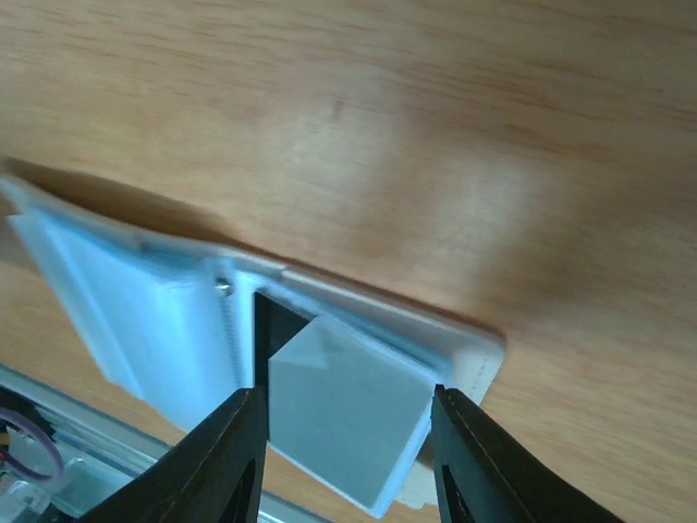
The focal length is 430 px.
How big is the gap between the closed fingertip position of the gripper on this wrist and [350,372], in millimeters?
23

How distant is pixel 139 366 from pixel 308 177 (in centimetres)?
11.5

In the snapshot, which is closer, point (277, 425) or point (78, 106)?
point (78, 106)

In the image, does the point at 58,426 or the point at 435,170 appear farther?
the point at 58,426

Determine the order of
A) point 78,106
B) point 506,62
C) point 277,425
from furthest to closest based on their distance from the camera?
point 277,425
point 78,106
point 506,62

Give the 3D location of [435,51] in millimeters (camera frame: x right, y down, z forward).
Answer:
(14, -33, 67)

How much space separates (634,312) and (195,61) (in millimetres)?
100

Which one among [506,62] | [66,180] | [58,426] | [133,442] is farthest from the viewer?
[58,426]

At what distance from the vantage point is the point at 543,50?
2.42 inches

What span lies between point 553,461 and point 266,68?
0.129 meters

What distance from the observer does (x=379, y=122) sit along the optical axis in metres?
0.078

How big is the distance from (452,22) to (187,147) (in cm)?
6.6

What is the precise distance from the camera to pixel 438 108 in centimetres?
7.3

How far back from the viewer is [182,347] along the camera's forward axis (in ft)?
0.447

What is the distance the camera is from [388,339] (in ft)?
0.362

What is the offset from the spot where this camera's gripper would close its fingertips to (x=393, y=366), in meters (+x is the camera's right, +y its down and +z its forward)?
(0.012, -0.006, 0.015)

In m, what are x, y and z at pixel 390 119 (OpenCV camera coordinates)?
(0.008, -0.025, 0.077)

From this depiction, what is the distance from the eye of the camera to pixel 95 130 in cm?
10.9

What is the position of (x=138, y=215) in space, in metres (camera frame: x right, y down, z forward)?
(-0.061, -0.013, 0.125)

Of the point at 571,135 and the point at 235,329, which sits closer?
the point at 571,135

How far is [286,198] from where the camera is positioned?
9.9cm

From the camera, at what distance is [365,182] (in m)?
0.088

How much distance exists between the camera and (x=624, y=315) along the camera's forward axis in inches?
3.31

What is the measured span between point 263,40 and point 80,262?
0.305 ft

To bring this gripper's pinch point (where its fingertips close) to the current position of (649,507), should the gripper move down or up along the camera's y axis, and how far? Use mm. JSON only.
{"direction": "down", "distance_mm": 36}

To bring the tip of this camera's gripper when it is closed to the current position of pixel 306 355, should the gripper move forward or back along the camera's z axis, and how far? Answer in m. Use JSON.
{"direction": "forward", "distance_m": 0.027}

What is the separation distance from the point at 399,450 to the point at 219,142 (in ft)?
0.328
